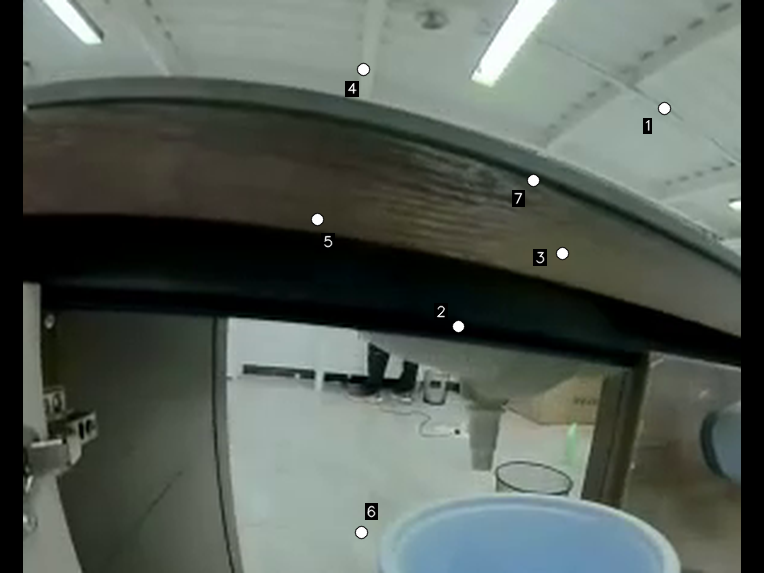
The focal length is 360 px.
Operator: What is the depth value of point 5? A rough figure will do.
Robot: 0.17 meters
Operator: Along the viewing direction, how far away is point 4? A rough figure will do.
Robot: 3.24 meters
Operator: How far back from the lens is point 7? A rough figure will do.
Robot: 0.18 meters
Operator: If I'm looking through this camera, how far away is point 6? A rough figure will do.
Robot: 0.99 meters
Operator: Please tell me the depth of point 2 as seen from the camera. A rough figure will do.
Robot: 0.19 meters
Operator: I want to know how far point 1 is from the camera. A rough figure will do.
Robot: 2.36 meters
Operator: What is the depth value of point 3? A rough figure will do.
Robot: 0.18 meters
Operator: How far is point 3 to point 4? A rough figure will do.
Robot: 3.58 meters
